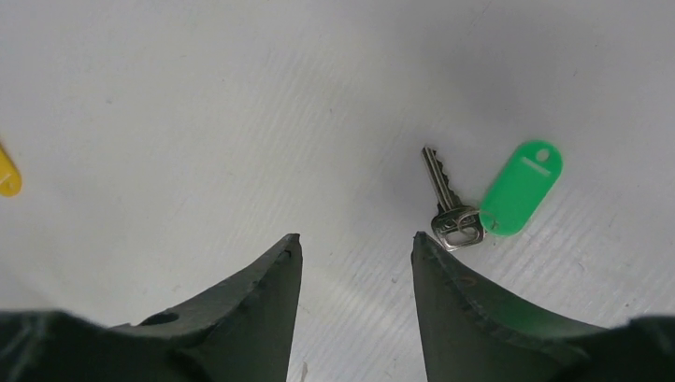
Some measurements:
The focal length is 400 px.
[INFO] camera range to the green-headed key near x=520, y=190: 18.3cm.
[INFO] pixel x=102, y=172 depth (from camera): 25.8cm.
[INFO] pixel x=72, y=129 depth value: 26.1cm.
[INFO] pixel x=464, y=141 depth (from camera): 19.0cm.
[INFO] pixel x=123, y=79 camera depth: 24.4cm.
[INFO] depth of pixel x=211, y=233: 23.9cm.
[INFO] distance pixel x=61, y=7 to the green-headed key near x=520, y=190: 28.2cm.
[INFO] distance camera to pixel x=205, y=182: 23.6cm.
